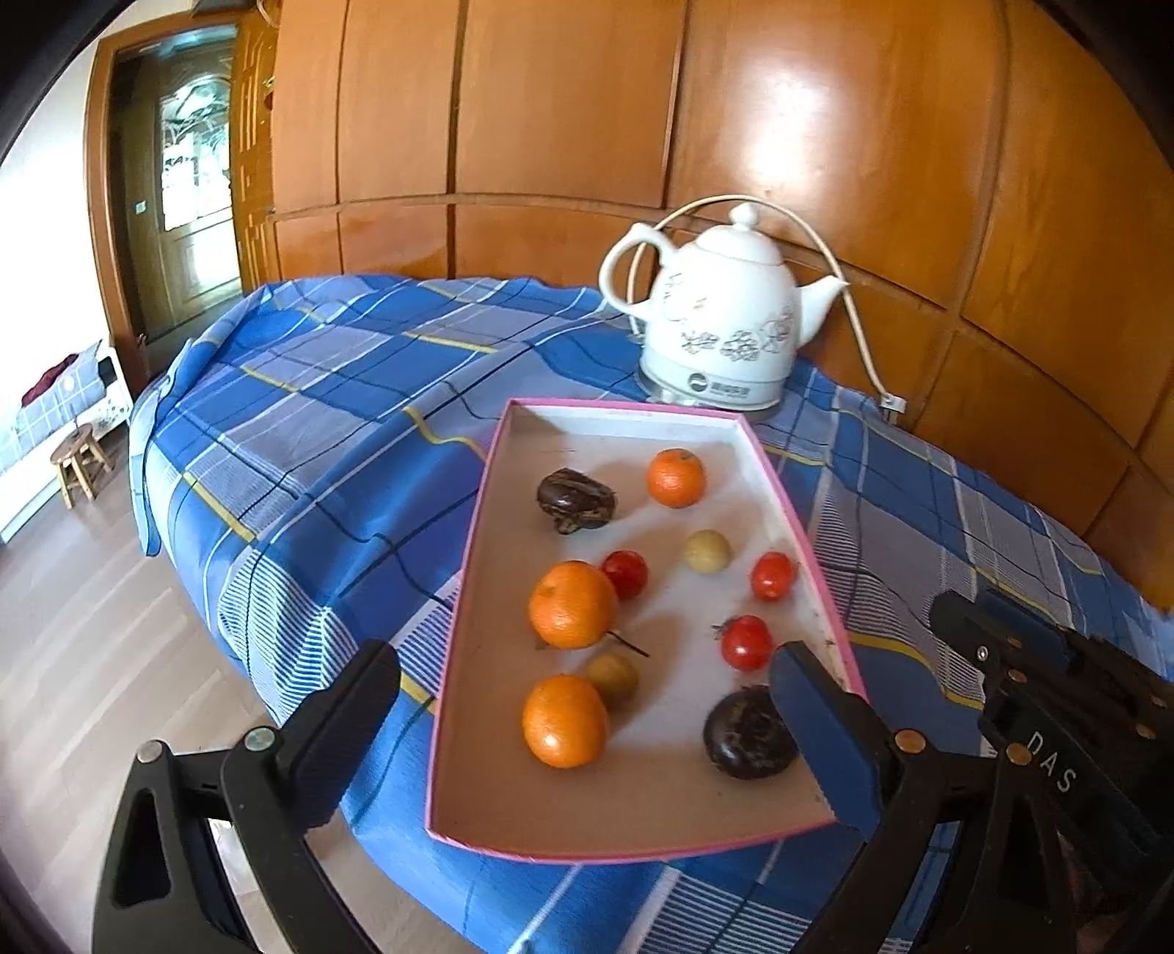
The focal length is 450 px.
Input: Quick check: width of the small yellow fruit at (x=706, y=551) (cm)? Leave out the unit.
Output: 2.7
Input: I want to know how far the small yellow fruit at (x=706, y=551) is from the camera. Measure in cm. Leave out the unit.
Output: 24.6
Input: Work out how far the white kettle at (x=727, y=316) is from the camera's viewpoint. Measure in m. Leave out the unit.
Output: 0.338
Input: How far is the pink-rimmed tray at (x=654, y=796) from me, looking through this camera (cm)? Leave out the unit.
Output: 16.2
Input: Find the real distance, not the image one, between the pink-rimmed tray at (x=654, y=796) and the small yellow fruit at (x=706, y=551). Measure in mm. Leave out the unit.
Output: 135
